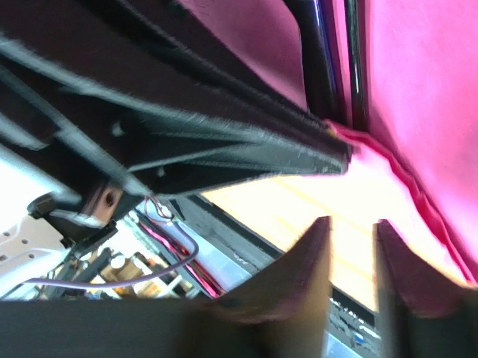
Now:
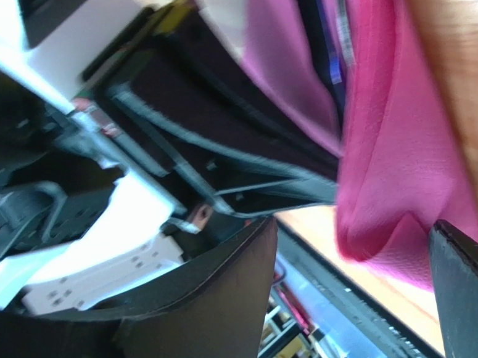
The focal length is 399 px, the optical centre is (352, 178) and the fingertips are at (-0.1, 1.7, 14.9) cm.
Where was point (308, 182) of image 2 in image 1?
[264, 147]
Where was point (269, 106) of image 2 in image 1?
[206, 40]
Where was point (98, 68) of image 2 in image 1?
out of view
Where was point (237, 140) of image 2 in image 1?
[160, 90]
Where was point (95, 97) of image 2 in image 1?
out of view
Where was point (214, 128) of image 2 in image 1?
[122, 73]
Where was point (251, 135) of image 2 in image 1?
[181, 83]
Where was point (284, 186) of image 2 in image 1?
[227, 154]
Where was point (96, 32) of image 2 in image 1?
out of view
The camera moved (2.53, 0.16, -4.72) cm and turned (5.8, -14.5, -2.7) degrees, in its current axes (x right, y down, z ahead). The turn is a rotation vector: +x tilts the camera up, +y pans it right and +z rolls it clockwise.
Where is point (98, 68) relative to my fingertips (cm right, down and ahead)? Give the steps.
Same point in image 1: out of view, so can't triangulate
Depth by eye ≈ 15.7 cm
Right of the camera = (x - centre x) · depth / focal length = (98 - 352) · 15.7 / 399 = -10.0 cm
Down from the camera = (y - centre y) · depth / focal length = (68 - 178) · 15.7 / 399 = -4.3 cm
Offset = (right, down, depth) - fingertips = (-10.0, -4.3, 15.7) - (-0.1, 1.7, 14.9) = (-9.9, -6.0, 0.8) cm
Between the fingers? no
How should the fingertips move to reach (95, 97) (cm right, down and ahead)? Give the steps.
Same point in image 1: out of view, so can't triangulate
Depth by eye ≈ 14.9 cm
Right of the camera = (x - centre x) · depth / focal length = (95 - 352) · 14.9 / 399 = -9.6 cm
Down from the camera = (y - centre y) · depth / focal length = (97 - 178) · 14.9 / 399 = -3.0 cm
Offset = (right, down, depth) - fingertips = (-9.6, -3.0, 14.9) - (-0.1, 1.7, 14.9) = (-9.5, -4.7, 0.0) cm
Between the fingers? no
